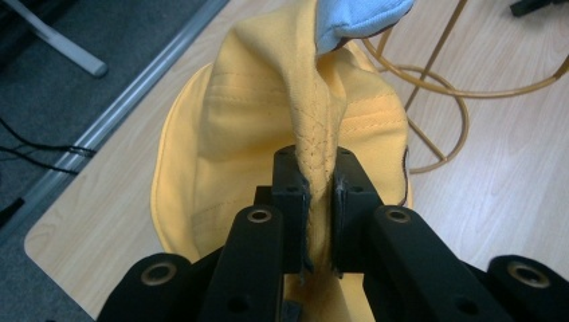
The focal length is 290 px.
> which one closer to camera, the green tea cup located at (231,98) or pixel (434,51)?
Not in frame.
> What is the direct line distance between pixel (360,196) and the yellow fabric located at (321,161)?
Around 1.7 centimeters.
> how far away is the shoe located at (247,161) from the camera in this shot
Not found.
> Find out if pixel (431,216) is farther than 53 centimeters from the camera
No.
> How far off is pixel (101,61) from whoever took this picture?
Around 131.4 centimeters.
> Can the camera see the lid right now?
No.
